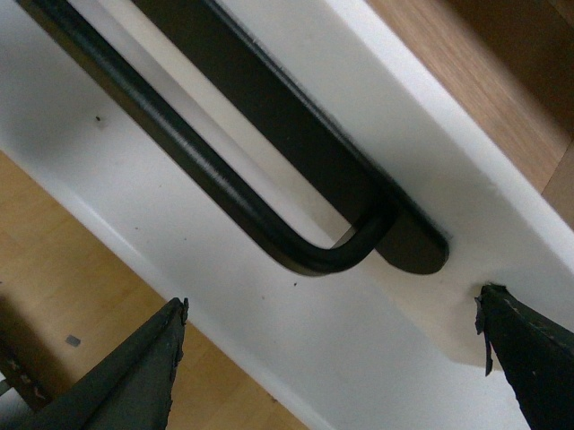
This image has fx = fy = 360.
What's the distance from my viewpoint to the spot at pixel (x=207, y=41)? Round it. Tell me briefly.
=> Somewhere near 4 inches.
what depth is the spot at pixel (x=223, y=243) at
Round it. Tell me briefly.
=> Maybe 11 inches.
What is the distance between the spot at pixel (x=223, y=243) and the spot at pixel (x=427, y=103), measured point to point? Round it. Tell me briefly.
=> Approximately 9 inches.
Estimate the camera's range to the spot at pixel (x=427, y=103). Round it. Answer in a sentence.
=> I'd estimate 3 inches.
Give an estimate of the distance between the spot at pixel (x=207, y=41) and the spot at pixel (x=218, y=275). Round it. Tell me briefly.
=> Straight line: 8 inches.
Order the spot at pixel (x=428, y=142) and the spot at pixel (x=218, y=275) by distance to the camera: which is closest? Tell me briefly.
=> The spot at pixel (x=428, y=142), it seems.
